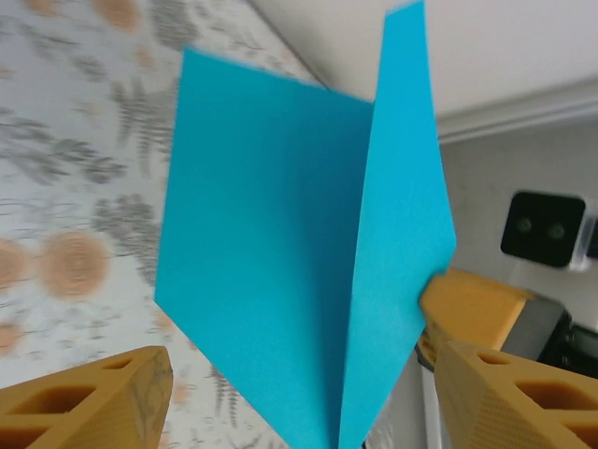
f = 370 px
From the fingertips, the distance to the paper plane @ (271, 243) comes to 0.07 metres.
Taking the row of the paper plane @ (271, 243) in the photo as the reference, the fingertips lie below it.
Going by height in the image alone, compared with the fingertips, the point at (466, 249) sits higher.
